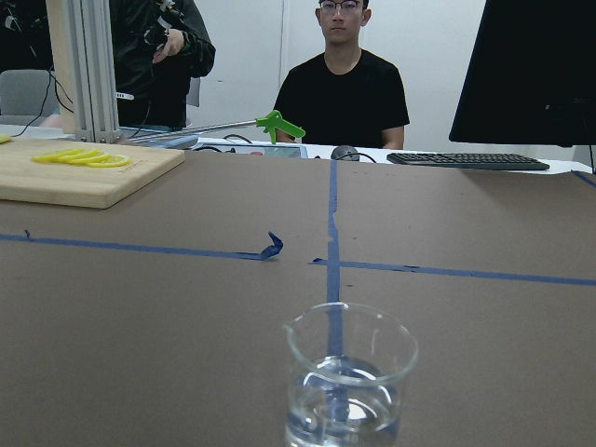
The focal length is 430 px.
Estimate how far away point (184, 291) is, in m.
0.307
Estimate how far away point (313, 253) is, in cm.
38.0
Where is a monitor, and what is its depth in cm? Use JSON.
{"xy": [528, 92], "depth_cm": 76.1}
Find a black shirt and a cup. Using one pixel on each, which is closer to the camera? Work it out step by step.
Black shirt: at (340, 109), depth: about 165.3 cm
Cup: at (345, 412), depth: about 21.0 cm
Compare the depths: 21.0 < 165.3
Closer: cup
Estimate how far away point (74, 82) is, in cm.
68.7
